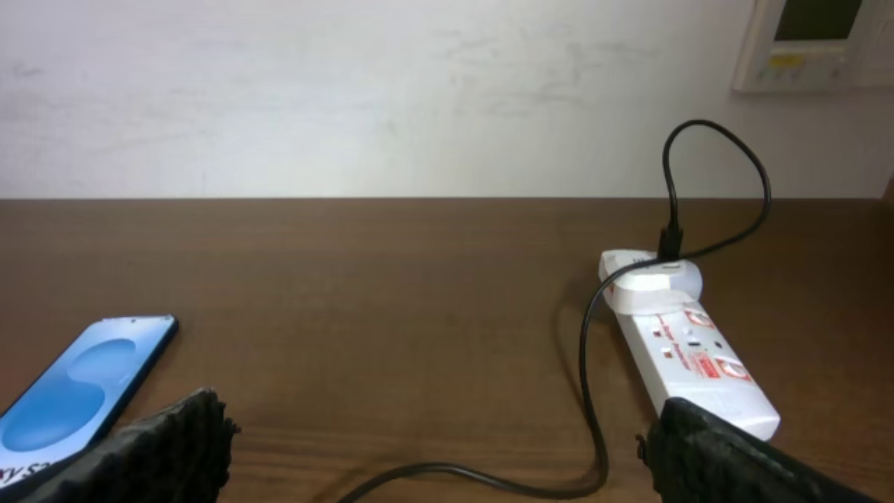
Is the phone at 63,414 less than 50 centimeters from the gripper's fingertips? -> yes
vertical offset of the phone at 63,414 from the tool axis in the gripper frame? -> 15.3 centimeters down
